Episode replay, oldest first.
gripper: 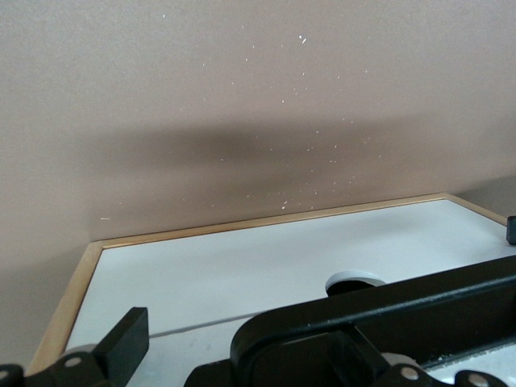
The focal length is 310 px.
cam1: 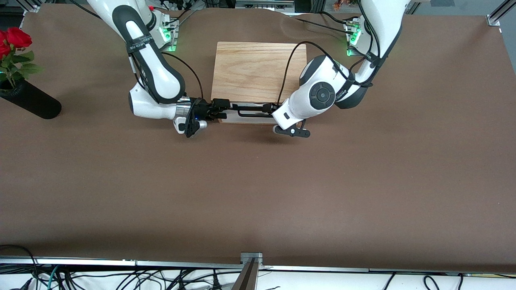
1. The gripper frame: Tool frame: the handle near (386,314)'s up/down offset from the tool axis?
0.024 m up
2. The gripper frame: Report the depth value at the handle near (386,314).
~0.113 m
